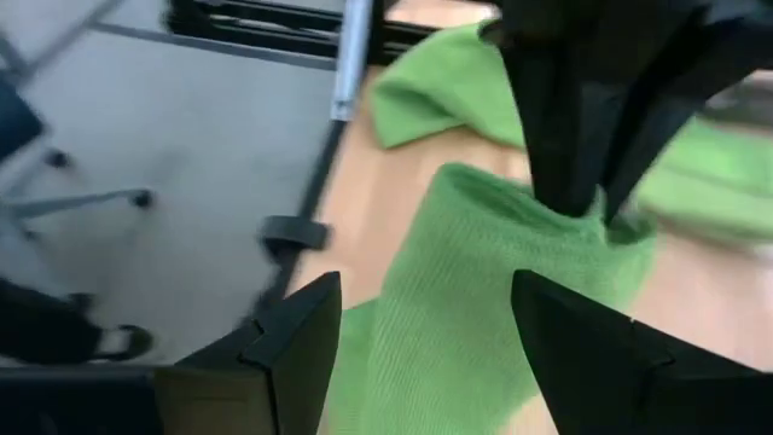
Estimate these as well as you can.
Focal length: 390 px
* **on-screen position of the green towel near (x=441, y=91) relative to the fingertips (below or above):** Above.
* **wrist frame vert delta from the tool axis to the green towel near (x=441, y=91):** 38 mm up.
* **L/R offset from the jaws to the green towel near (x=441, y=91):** 43 mm right.
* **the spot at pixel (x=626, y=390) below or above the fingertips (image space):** Below.
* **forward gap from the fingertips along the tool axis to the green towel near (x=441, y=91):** 332 mm.
